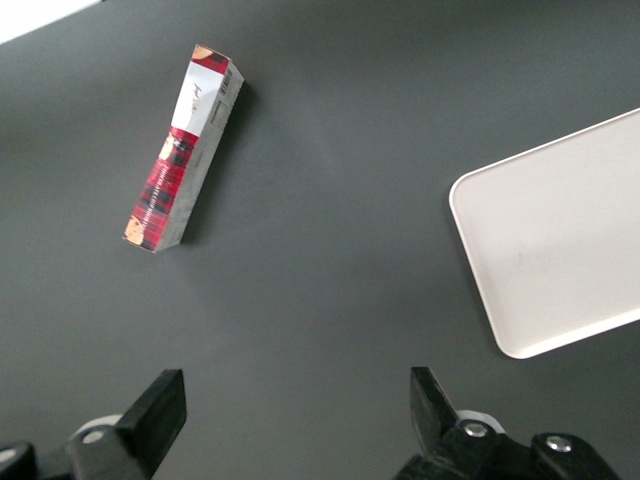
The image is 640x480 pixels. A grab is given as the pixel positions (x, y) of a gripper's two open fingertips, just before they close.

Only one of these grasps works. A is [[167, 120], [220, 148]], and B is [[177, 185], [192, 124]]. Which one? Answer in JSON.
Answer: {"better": "A", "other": "too_narrow"}

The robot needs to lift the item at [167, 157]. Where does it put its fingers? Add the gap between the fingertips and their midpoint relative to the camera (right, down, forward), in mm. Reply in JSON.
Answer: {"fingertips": [[155, 147], [214, 162]], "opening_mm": 73, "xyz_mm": [-163, -107, 457]}

